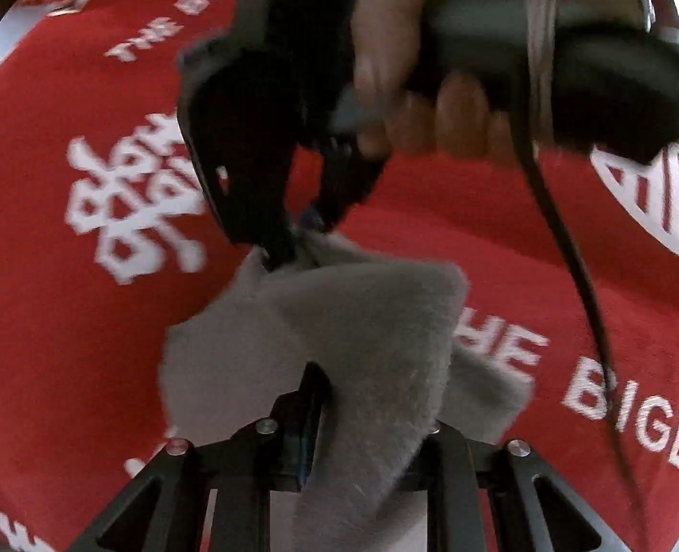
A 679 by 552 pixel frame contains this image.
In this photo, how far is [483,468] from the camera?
0.218ft

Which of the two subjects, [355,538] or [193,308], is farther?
[193,308]

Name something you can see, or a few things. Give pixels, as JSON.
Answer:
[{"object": "red printed tablecloth", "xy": [57, 326]}]

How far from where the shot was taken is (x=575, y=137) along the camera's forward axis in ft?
0.203

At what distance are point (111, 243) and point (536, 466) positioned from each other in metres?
0.337

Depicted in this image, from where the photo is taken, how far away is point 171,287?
26.1 centimetres

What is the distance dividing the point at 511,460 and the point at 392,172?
0.318 metres

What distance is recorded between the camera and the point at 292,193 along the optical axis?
315 millimetres

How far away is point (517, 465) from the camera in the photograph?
0.059 metres

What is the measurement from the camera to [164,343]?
0.265m

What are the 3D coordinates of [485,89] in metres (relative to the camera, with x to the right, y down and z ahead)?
(0.045, -0.059, 0.070)

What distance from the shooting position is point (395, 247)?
26.6 cm

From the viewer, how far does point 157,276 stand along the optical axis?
251 mm

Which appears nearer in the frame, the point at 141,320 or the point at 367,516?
the point at 367,516

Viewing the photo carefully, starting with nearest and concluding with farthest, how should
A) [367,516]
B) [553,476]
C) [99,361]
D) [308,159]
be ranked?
[553,476]
[367,516]
[99,361]
[308,159]

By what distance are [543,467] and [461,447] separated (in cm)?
2.8

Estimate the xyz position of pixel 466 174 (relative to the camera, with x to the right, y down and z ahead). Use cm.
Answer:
(13.2, -10.8, 27.4)

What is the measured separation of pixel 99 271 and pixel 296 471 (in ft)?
0.882
